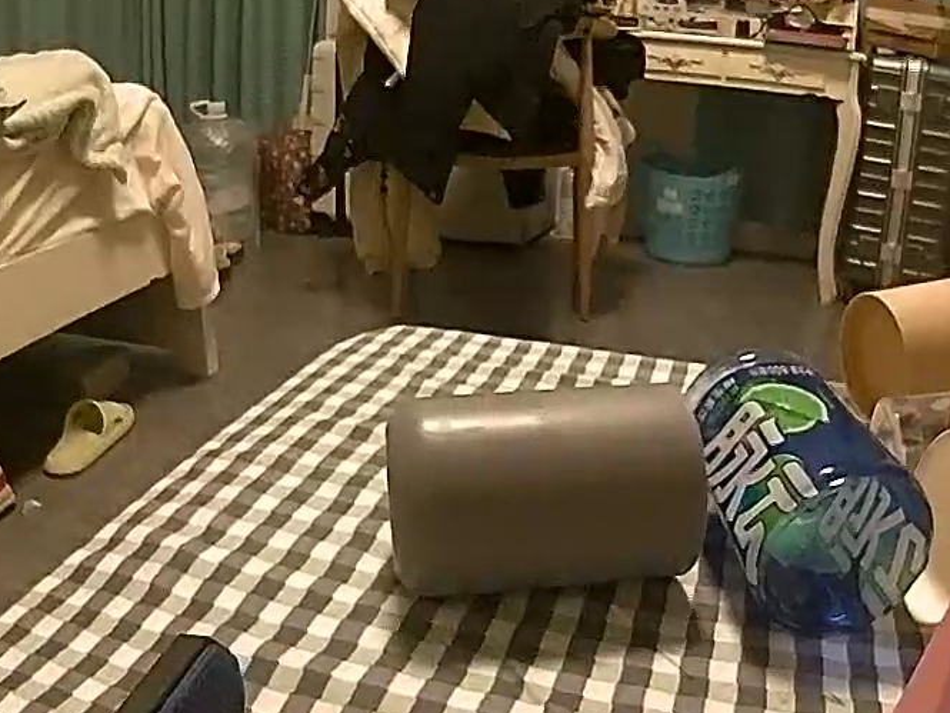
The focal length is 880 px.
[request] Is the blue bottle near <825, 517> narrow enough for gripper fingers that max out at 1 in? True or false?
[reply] False
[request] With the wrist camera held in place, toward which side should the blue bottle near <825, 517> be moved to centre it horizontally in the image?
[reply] left
